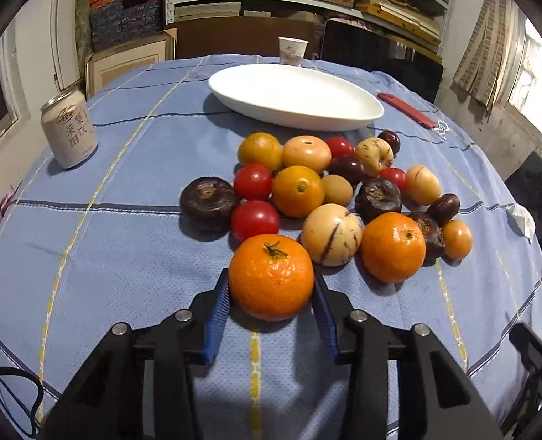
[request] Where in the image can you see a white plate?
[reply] (365, 110)
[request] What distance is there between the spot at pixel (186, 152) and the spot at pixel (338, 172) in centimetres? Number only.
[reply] 14.6
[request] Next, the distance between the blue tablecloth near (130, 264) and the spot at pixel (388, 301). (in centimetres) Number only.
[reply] 17.6
